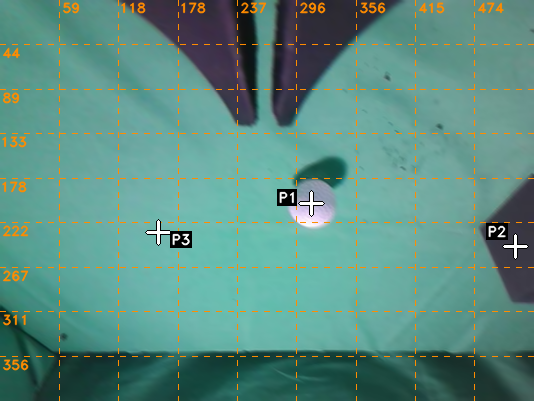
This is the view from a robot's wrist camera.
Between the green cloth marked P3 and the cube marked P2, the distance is 12.7 in.
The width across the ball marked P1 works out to 1.5 in.
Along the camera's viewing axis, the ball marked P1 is 12.4 in out.
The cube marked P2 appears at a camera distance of 14.3 in.
